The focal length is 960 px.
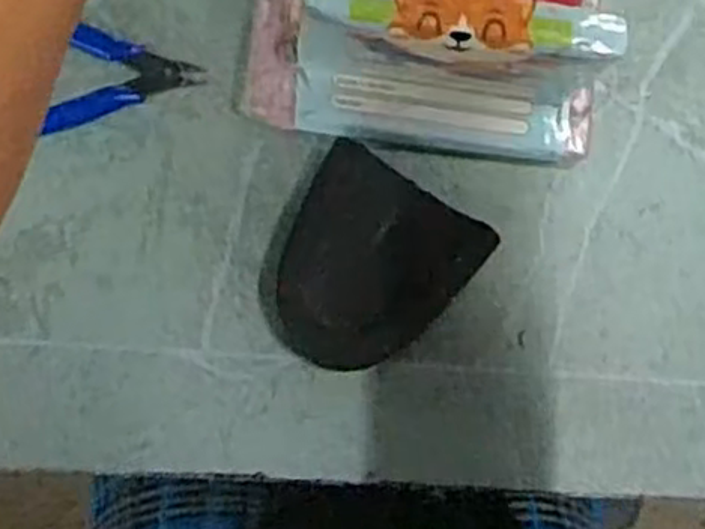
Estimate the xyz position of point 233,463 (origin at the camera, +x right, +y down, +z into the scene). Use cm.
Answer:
(-6.4, 10.7, 51.5)

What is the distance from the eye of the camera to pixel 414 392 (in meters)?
0.529

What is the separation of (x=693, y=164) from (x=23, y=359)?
1.285 feet

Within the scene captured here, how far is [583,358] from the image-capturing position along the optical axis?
1.763 ft

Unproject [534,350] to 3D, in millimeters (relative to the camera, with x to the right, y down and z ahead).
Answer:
(102, 49, 537)

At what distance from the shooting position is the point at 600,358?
538 millimetres

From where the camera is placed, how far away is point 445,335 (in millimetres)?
530

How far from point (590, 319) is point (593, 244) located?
1.68 inches

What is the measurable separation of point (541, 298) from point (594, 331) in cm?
3.5

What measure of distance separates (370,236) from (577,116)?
133 mm

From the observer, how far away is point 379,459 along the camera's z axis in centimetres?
52.1

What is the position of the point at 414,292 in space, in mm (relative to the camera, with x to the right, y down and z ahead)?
(34, 15, 525)

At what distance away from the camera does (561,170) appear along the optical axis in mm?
543

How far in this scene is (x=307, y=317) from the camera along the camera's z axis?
1.723ft

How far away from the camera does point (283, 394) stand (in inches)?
20.59

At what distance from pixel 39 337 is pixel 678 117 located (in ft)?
1.250

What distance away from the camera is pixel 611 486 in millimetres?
537

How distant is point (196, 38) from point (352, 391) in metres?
0.213
